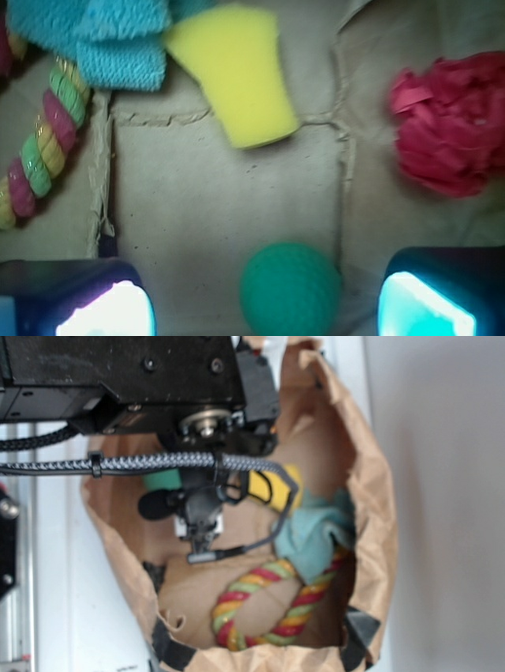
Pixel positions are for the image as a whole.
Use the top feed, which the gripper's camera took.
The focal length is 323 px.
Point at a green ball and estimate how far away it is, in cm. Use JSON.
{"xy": [291, 294], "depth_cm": 11.5}
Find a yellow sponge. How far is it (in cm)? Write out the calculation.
Pixel: (237, 74)
Opposite edges: (212, 8), (258, 144)
Apparent span = √((258 - 212)² + (144 - 8)²) = 144 px
Actual span ≈ 5.4 cm
Depth = focal length · actual span / apparent span = 323 · 5.4 / 144 = 12.1 cm
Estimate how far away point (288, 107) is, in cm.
12.1
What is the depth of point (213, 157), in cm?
14.9
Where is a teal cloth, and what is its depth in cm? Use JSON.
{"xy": [106, 7], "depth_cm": 10.2}
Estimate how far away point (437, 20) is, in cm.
13.9
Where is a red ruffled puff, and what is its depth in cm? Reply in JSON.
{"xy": [470, 123], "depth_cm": 10.3}
